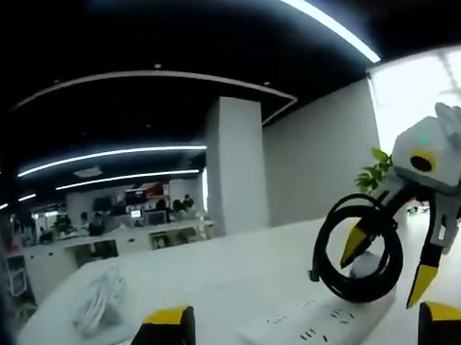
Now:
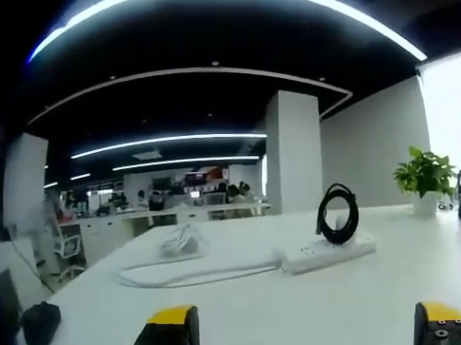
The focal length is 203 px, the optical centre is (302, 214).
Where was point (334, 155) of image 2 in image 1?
[277, 164]
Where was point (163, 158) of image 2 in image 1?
[104, 175]
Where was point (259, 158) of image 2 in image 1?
[199, 171]
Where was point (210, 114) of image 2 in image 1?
[149, 125]
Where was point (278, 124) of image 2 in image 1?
[219, 134]
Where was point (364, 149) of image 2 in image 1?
[309, 156]
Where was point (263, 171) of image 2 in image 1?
[203, 186]
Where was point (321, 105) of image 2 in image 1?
[264, 111]
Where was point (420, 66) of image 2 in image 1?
[371, 68]
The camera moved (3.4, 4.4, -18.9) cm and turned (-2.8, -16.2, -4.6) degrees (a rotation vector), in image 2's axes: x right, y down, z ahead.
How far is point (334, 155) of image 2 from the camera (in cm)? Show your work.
Same point in image 1: (277, 164)
Lens distortion: small
With the camera's turn undone = (277, 164) rotated by (2.8, 16.2, 4.6) degrees = (339, 153)
Parallax in x = 339 − 334 = 5 px, too small to triangulate
Estimated depth ≈ 389.8 cm
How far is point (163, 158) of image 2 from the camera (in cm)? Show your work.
Same point in image 1: (104, 175)
Lens distortion: too large to triangulate
Estimated depth ≈ 419.0 cm
